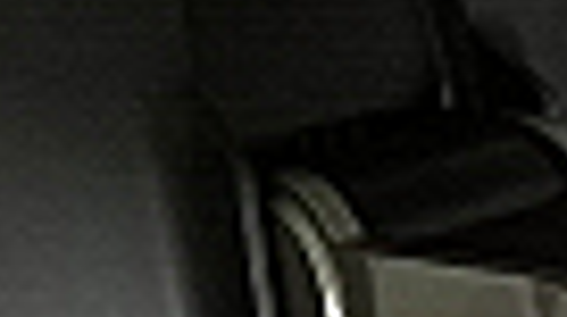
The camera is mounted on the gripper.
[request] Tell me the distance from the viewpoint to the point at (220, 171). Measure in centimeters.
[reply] 40.9 centimeters
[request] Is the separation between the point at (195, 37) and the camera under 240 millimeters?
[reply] no
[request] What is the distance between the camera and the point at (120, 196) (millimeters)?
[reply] 411 millimeters
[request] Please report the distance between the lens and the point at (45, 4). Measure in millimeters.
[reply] 400 millimeters
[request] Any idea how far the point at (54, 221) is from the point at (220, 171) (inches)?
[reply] 3.7 inches
